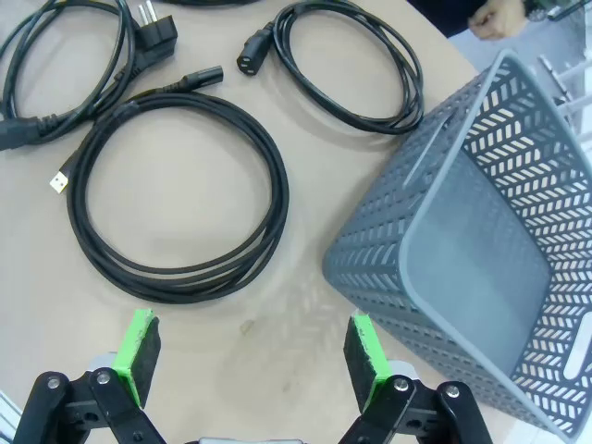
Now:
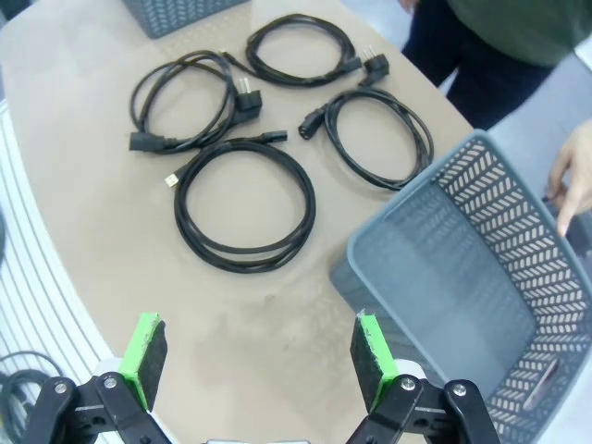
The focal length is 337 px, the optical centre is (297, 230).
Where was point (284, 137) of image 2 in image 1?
[218, 76]
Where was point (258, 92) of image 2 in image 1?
[169, 17]
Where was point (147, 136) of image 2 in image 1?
[14, 123]
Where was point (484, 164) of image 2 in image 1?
[508, 94]
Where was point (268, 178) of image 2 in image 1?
[204, 143]
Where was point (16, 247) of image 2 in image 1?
out of view
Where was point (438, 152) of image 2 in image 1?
[427, 75]
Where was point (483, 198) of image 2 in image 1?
[500, 134]
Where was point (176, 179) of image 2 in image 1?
[65, 179]
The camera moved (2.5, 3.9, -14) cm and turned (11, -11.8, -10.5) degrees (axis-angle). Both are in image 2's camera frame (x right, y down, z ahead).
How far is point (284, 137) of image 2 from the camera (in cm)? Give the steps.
In image 1: (218, 76)
Lens distortion: too large to triangulate
Estimated depth ≈ 40.8 cm
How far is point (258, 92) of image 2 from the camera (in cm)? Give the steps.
In image 1: (169, 17)
Lens distortion: too large to triangulate
Estimated depth ≈ 40.2 cm
